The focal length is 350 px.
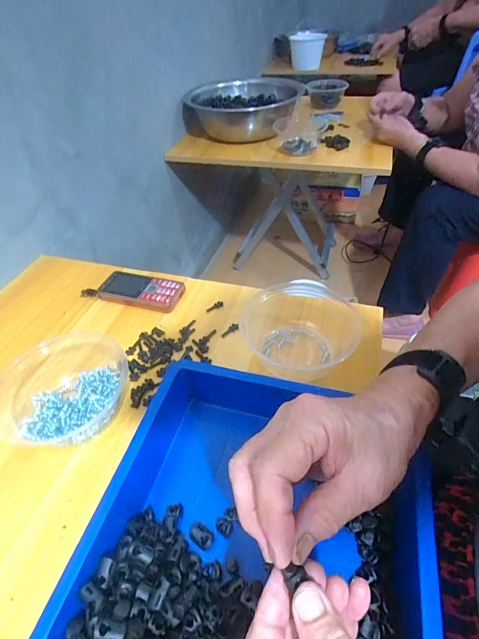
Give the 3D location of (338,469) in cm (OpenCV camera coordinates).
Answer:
(6.0, 9.0, 20.8)

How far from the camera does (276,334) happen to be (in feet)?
1.49

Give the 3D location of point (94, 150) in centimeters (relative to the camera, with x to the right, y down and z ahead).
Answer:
(-30.2, -35.3, 72.2)

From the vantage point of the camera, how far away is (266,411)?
0.37 m

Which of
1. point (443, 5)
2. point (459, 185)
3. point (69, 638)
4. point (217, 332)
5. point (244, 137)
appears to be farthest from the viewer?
point (443, 5)

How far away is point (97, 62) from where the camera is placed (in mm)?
700

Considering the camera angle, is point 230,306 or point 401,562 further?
point 230,306

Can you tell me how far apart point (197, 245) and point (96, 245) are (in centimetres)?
61.0

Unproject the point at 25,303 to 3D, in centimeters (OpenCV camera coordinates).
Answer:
(-34.2, -2.6, 55.2)

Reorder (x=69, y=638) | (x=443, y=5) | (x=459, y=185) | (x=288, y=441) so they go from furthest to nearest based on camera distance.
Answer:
(x=443, y=5)
(x=459, y=185)
(x=69, y=638)
(x=288, y=441)

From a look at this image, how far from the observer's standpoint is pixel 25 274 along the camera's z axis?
60.1cm

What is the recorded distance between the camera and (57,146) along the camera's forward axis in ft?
2.07

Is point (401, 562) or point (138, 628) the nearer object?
point (138, 628)

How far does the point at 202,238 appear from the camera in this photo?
4.588ft

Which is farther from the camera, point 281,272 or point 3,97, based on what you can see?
point 281,272

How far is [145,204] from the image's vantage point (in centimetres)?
95.4

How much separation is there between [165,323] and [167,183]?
2.198 ft

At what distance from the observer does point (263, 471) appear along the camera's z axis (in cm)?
19.3

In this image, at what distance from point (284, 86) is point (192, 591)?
1.25 m

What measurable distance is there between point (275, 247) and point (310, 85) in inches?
23.63

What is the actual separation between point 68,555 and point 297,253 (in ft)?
4.63

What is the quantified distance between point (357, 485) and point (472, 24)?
187.2 cm

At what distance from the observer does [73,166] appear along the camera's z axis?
0.68 metres
